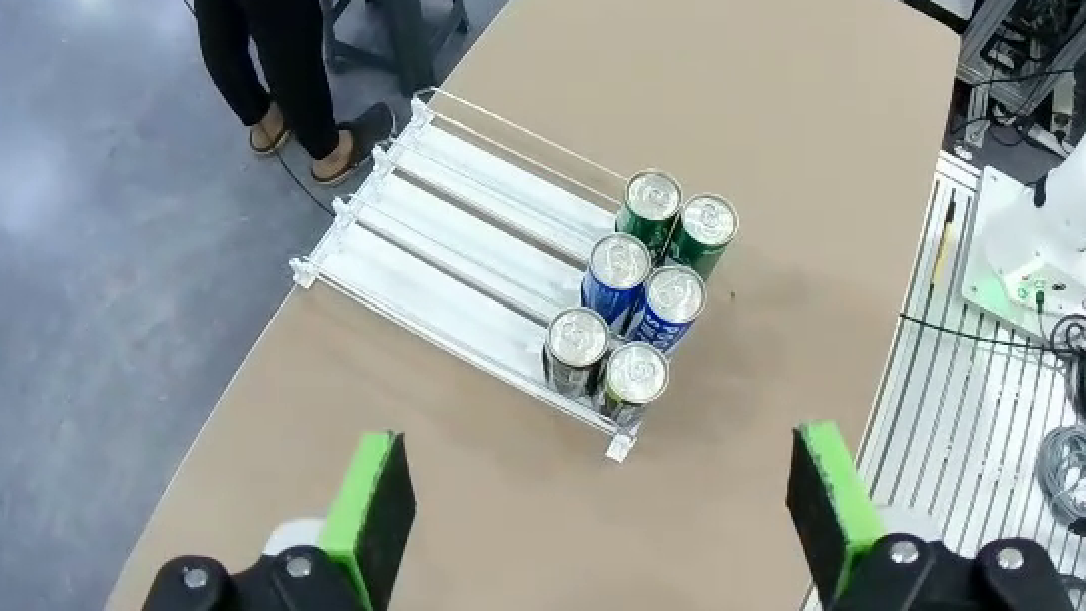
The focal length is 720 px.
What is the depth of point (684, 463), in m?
0.669
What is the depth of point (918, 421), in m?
0.847
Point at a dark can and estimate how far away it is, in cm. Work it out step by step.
Position in the image: (620, 269)
Opposite edges: (588, 268), (642, 289)
Span in the image = √((642 - 588)² + (289 - 268)²) = 58 px
Actual span ≈ 4.8 cm
Distance from the camera = focal length × actual span / span in the image = 720 × 4.8 / 58 = 59.6 cm
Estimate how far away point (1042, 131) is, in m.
2.069
